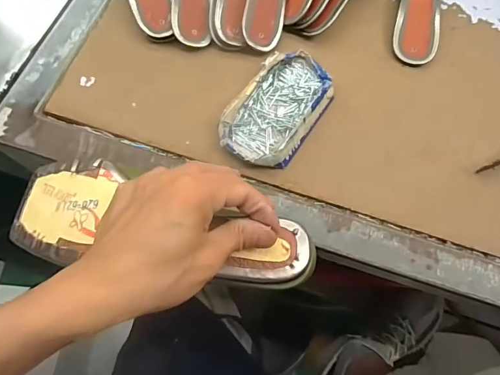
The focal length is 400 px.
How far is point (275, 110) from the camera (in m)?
0.40
